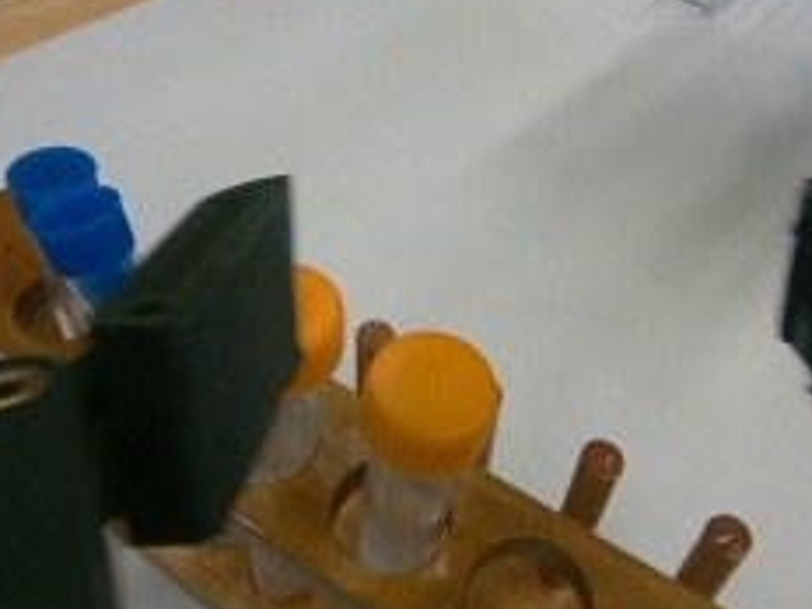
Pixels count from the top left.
**Question:** With only leftward moves allowed in the camera's view, which of the blue cap near (x=54, y=169) or the orange-capped tube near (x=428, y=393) should be moved to close the gap between them?
**Answer:** the orange-capped tube

**Question:** If the orange-capped tube should be pushed toward the blue cap near (x=54, y=169), do the fingers go on its right or left side in the camera image?
**Answer:** right

**Question:** Reading the photo as a north-up map, which of the blue cap near (x=54, y=169) or the orange-capped tube would you reach first when walking in from its northern edge?
**Answer:** the blue cap

